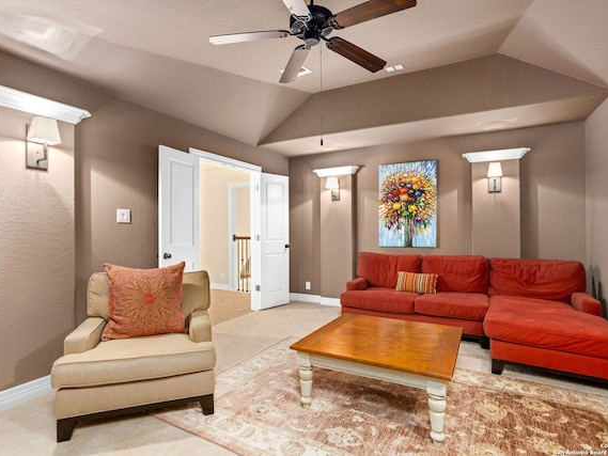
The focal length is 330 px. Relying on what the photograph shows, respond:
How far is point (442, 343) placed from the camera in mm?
2351

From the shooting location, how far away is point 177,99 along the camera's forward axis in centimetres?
352

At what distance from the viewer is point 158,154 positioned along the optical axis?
3.50 m

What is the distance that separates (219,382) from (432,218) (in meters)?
3.45

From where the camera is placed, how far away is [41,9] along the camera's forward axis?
2.16m

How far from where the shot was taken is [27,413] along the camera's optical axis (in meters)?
2.28

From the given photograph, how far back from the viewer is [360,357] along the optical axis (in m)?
2.09

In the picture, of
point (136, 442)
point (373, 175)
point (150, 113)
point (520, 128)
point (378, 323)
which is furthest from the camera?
point (373, 175)

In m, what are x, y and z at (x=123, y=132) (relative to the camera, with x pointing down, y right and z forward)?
(-0.93, -1.76, 3.25)

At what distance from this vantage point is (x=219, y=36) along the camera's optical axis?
6.69ft

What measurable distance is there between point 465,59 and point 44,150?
3.99m

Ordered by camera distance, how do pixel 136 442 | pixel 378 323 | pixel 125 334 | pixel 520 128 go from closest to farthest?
pixel 136 442 → pixel 125 334 → pixel 378 323 → pixel 520 128

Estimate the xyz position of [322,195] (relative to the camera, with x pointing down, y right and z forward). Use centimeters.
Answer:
(-52, 29, 537)

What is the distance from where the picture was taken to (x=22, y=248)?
2.49 m

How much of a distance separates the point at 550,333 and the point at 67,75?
4.44 m

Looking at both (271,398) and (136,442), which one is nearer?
(136,442)

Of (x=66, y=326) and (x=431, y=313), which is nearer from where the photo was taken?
(x=66, y=326)

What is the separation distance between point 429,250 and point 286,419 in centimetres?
331

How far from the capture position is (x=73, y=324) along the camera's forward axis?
282 cm

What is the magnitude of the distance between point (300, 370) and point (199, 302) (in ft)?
3.38

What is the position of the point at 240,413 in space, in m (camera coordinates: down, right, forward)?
(1.23, -0.42, 2.21)

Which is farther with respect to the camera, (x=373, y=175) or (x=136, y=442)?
(x=373, y=175)

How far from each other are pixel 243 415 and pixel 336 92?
3.72 metres
